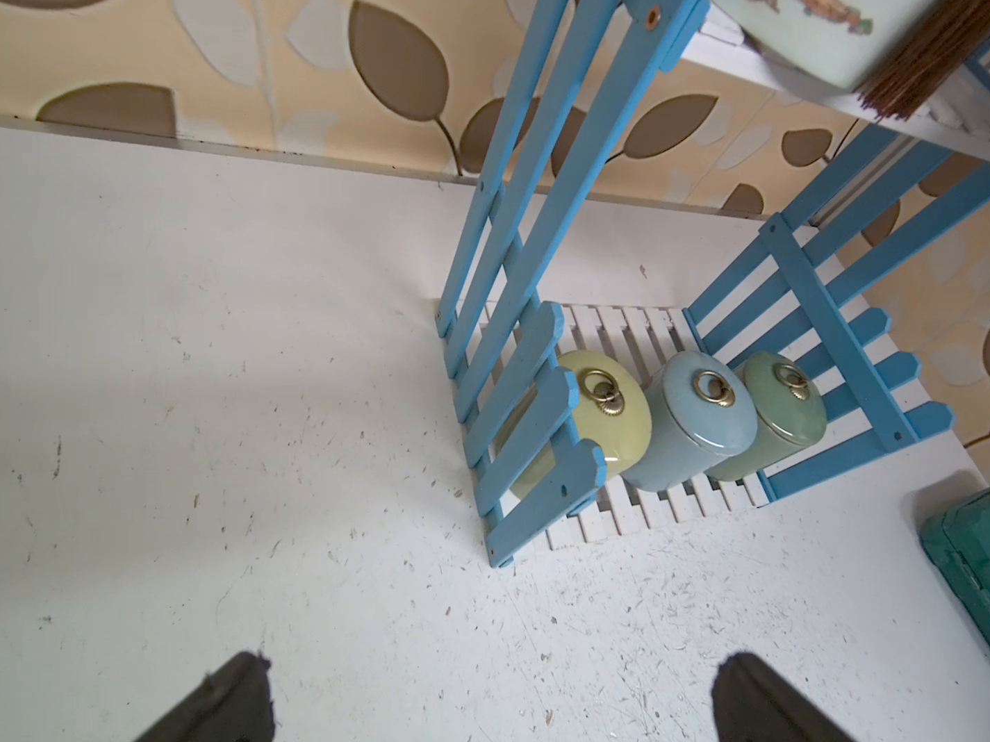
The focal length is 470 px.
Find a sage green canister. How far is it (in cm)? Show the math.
Pixel: (788, 401)
Endpoints: (761, 468), (793, 364)
Size in the image = sqrt((793 - 761)^2 + (468 - 364)^2) = 109 px
Real size: about 8.2 cm
Depth = focal length * real size / size in the image = 470 * 8.2 / 109 = 35.4 cm
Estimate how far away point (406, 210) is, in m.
0.459
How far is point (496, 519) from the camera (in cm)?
32.9
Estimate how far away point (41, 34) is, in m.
0.338
